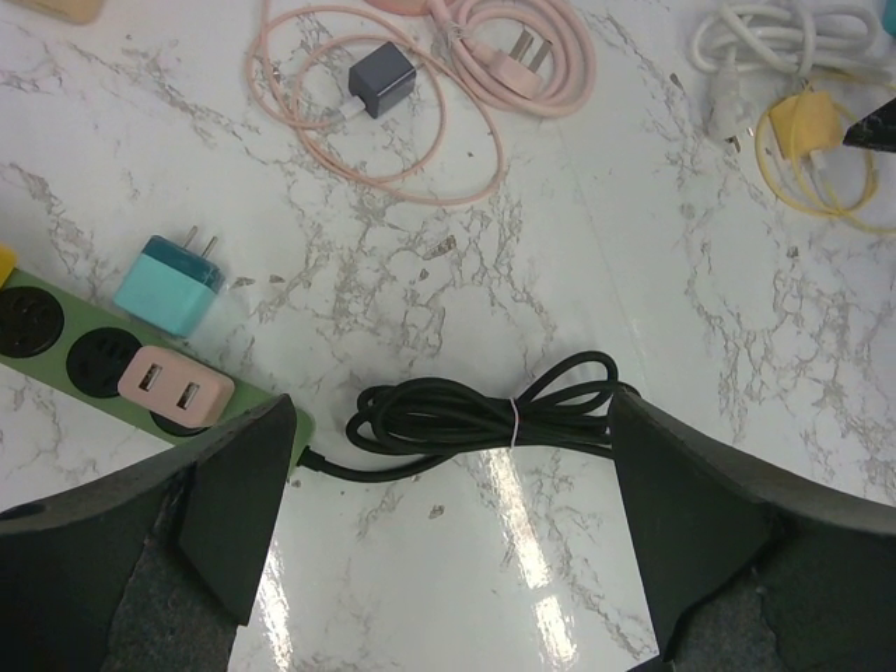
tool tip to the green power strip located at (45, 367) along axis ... 0.084 m.
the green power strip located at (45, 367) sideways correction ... Left 0.207 m.
